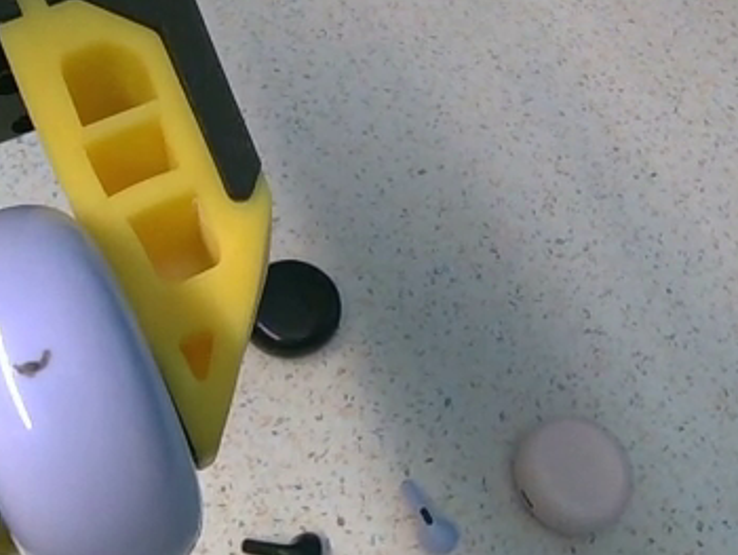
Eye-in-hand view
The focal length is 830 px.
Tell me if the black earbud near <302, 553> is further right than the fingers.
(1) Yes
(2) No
(2) No
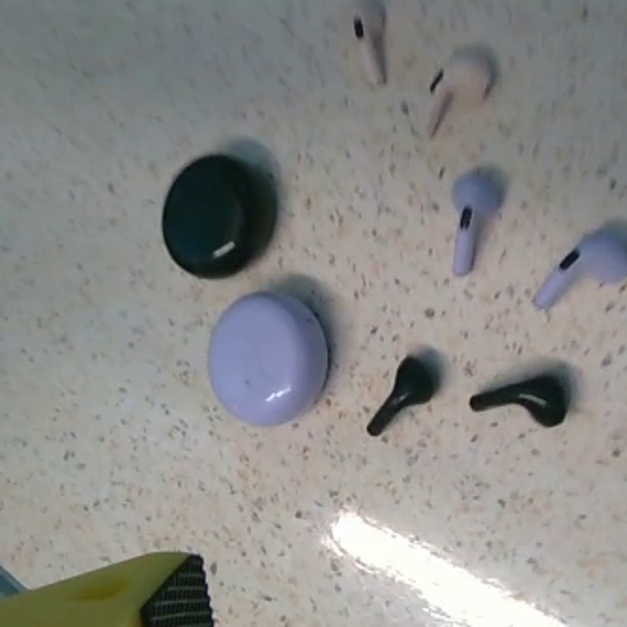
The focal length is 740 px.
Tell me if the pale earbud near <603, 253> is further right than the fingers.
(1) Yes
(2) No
(1) Yes
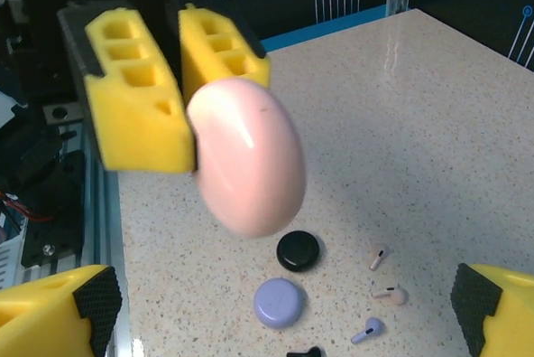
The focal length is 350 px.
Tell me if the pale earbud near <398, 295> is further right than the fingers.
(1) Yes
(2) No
(1) Yes
